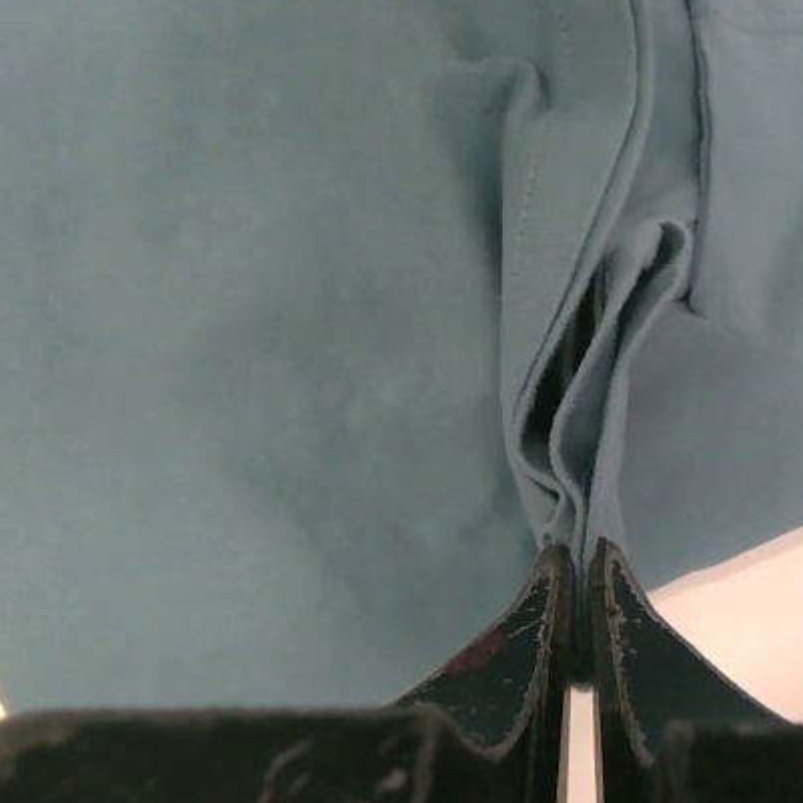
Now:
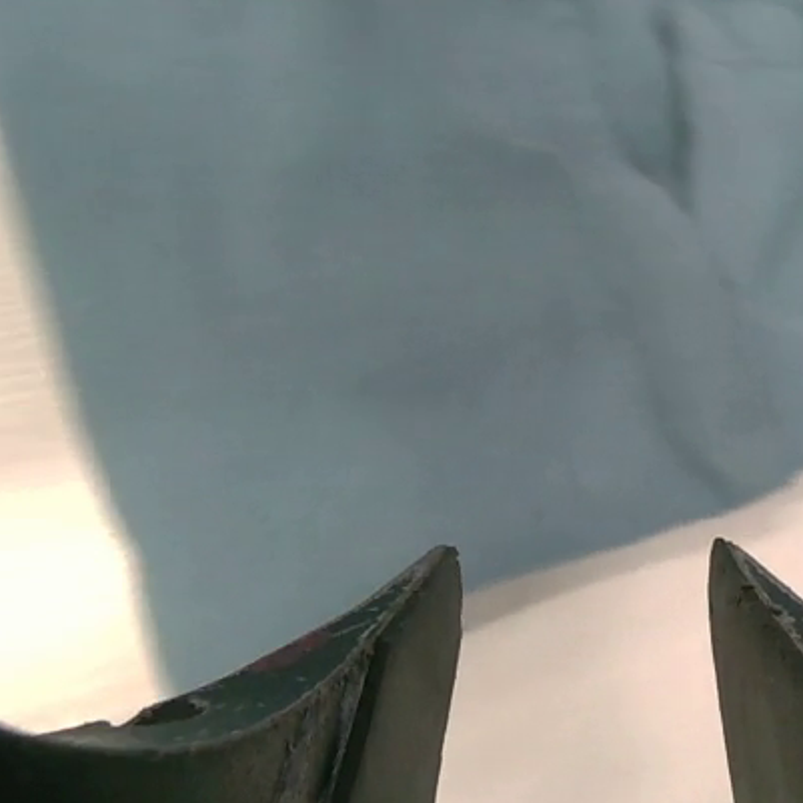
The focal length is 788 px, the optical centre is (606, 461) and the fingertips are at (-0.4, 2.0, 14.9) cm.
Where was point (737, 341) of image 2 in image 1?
[745, 372]
